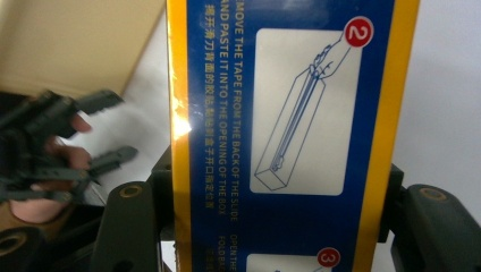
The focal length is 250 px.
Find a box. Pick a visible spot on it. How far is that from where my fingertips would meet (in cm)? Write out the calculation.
Where the fingertips would meet: at (259, 150), depth: about 11.2 cm
Box: at (287, 68), depth: about 6.3 cm
Ahead = object depth - fingertip depth = 6.3 - 11.2 = -4.9 cm
Right of the fingertips: about 0.3 cm
Down from the fingertips: about -2.4 cm
Distance = sqrt(ahead^2 + right^2 + down^2) = sqrt((-4.9)^2 + 0.3^2 + (-2.4)^2) = 5.5 cm
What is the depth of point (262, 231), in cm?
7.4
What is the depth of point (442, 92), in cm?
18.8
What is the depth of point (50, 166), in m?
0.238
